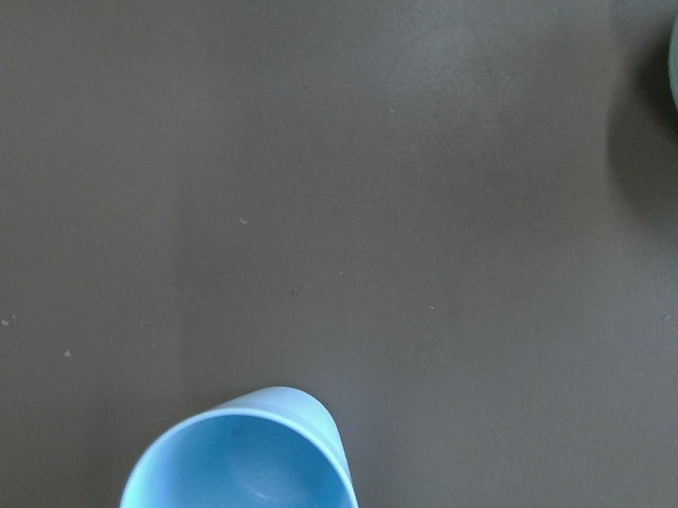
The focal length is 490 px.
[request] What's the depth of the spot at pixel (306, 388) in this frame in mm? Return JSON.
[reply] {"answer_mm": 237}
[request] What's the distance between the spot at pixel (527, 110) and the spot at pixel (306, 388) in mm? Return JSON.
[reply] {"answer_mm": 174}
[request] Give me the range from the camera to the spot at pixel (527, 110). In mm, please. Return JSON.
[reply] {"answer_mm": 241}
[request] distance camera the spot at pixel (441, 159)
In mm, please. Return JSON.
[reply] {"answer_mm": 241}
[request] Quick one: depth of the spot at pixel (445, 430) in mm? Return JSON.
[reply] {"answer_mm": 233}
